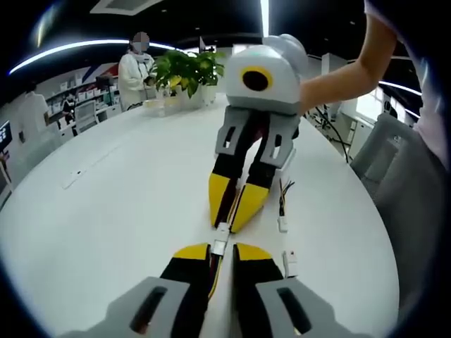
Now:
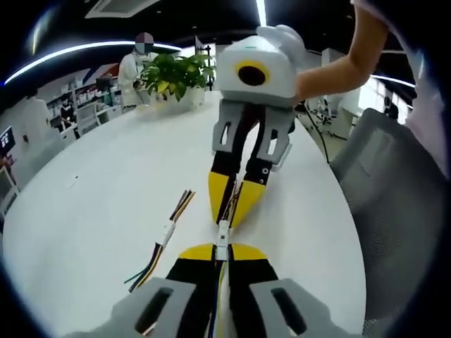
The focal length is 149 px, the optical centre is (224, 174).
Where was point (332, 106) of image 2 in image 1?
[331, 111]
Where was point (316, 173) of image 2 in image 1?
[342, 173]
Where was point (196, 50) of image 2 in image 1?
[200, 51]
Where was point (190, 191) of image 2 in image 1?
hidden
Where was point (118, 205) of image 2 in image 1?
[138, 207]
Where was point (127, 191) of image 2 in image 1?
[149, 190]
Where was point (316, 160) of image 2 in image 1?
[338, 161]
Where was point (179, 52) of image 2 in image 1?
hidden
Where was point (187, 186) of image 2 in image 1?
hidden
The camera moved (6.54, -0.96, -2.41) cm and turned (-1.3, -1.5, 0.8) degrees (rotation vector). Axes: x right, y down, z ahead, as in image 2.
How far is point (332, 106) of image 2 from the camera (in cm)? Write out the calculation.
Match in image 1: (331, 111)
Lens distortion: too large to triangulate
Depth by eye ≈ 264.0 cm
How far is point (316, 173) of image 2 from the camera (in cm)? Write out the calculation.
Match in image 1: (342, 173)
Lens distortion: too large to triangulate
Depth by eye ≈ 24.9 cm
